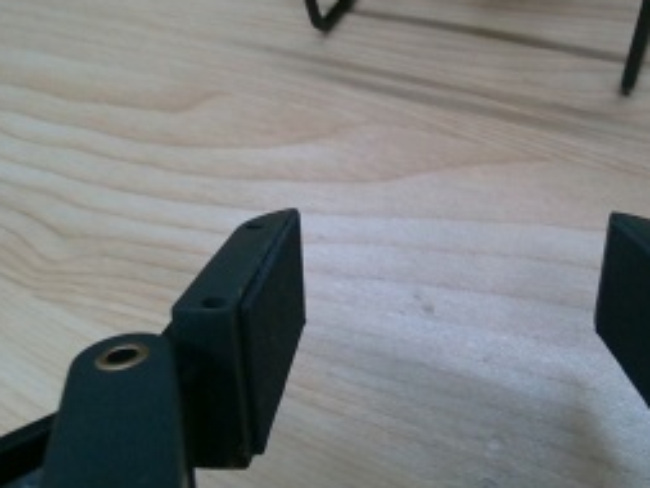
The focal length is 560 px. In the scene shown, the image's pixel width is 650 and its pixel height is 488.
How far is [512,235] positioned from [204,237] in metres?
0.083

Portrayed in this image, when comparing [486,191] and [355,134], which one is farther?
[355,134]

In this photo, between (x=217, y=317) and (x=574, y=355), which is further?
(x=574, y=355)

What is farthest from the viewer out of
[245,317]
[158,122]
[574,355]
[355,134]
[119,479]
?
[158,122]

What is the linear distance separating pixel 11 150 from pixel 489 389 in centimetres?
17.4

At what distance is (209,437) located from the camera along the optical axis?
7.7 cm

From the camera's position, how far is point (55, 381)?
0.145m

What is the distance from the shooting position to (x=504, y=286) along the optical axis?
130 millimetres

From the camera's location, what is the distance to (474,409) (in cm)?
11.6

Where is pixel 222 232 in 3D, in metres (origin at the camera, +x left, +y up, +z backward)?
(0.028, 0.003, -0.160)

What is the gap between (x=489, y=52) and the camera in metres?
0.177

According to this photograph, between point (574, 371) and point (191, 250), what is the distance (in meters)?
0.103

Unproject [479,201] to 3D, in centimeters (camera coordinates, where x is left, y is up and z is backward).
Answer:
(-4.1, 1.1, -14.5)

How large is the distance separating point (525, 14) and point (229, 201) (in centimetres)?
11.9

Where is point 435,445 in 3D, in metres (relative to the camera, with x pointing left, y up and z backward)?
(-0.023, -0.042, -0.114)

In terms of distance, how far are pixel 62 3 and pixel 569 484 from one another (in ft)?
0.865

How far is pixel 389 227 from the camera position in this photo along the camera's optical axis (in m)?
0.148

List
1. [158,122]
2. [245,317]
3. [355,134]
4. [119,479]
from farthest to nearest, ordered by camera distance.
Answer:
[158,122], [355,134], [245,317], [119,479]

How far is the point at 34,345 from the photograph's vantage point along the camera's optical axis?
0.153 metres

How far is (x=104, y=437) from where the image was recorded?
0.058 meters

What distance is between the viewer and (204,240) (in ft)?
0.523

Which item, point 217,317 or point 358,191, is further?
point 358,191

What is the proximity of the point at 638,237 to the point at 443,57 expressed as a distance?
115 mm
